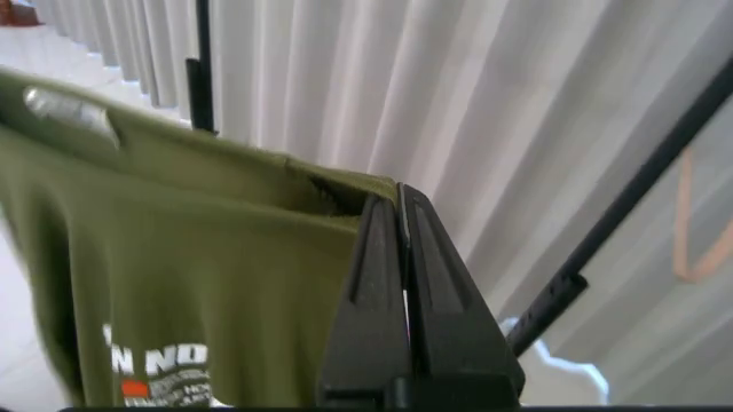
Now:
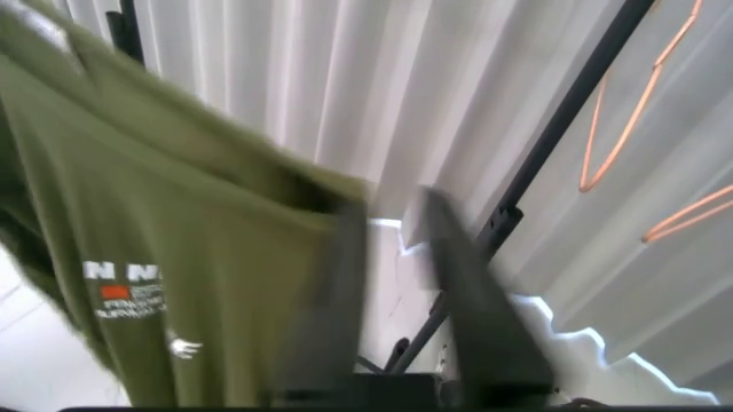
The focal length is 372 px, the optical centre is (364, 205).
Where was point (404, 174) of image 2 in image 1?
[451, 222]
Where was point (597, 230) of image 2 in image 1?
[664, 298]
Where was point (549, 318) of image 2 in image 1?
[604, 391]
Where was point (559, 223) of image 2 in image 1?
[619, 287]
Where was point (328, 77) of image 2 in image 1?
[380, 122]
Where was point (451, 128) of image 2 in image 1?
[503, 179]
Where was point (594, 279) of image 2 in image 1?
[661, 353]
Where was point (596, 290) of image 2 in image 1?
[662, 365]
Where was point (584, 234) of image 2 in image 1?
[648, 301]
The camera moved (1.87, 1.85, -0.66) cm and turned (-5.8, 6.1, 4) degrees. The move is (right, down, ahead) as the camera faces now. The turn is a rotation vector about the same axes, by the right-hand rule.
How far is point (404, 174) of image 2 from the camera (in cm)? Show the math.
Match in image 1: (451, 222)
Lens distortion: small
Corrected for the turn = (451, 222) rotated by (5.8, -6.1, -4) degrees = (410, 180)
Disparity in x = 410 − 404 = 6 px, too small to triangulate
Depth by eye ≈ 129.9 cm
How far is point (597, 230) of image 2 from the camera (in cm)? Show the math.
Match in image 1: (664, 298)
Lens distortion: small
Corrected for the turn = (664, 298) rotated by (5.8, -6.1, -4) degrees = (603, 236)
Disparity in x = 603 − 597 = 6 px, too small to triangulate
Depth by eye ≈ 109.5 cm
